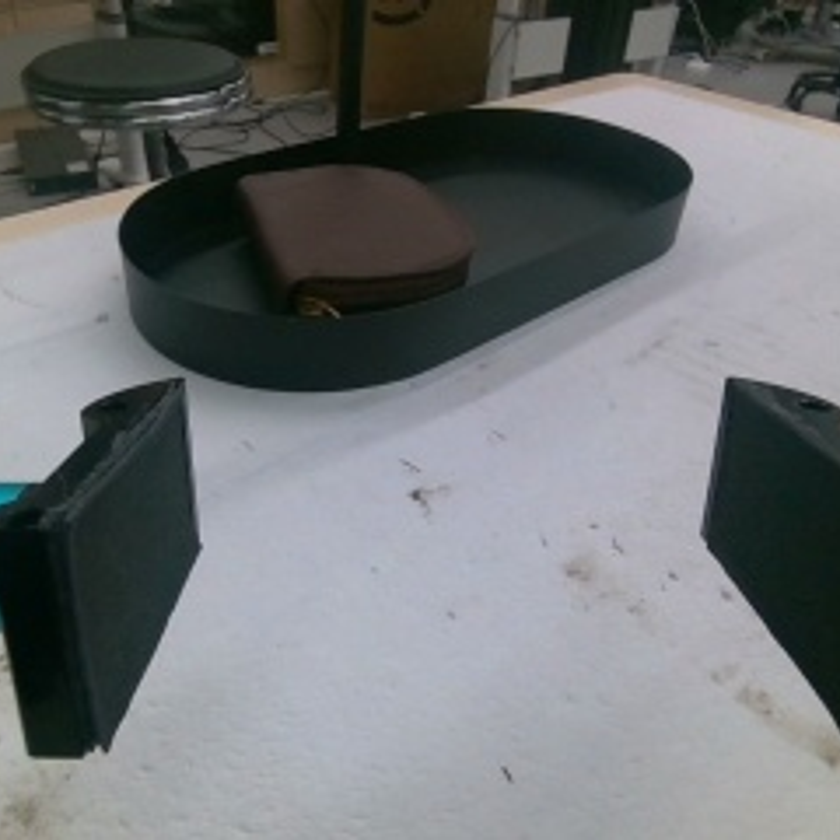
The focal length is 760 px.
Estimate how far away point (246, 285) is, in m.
0.323
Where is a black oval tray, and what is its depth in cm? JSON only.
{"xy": [568, 187], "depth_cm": 43.3}
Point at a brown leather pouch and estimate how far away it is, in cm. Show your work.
Position in the image: (365, 243)
Endpoints: (260, 248), (462, 223)
Size in the image = sqrt((462 - 260)^2 + (248 - 223)^2) = 204 px
Physical size: about 8.5 cm
Depth = focal length * physical size / size in the image = 760 * 8.5 / 204 = 31.7 cm
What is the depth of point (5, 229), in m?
0.375
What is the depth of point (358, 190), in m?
0.339
